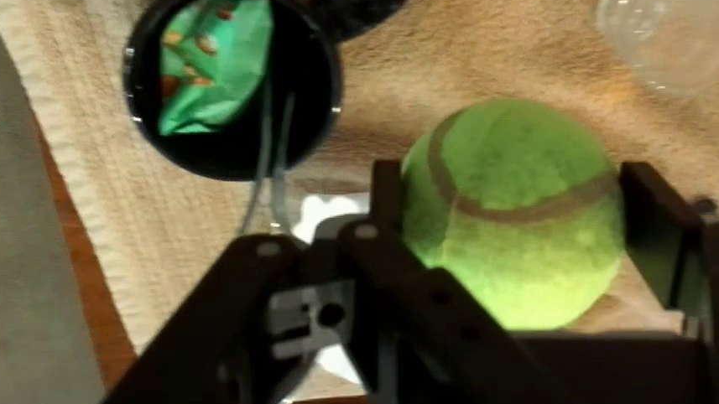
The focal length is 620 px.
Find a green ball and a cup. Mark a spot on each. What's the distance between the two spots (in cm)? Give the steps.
Green ball: pixel (517, 238), depth ≈ 13.9 cm
Cup: pixel (672, 33), depth ≈ 33.0 cm
Offset across the image ≈ 14.4 cm
Depth offset = 33.0 - 13.9 = 19.1 cm
Distance = √(offset across the image² + depth offset²) = √(14.4² + 19.1²) = 23.9 cm
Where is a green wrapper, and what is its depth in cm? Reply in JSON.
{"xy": [215, 66], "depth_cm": 24.3}
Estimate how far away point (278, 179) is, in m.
0.246
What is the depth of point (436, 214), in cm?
14.5
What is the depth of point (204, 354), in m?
0.089
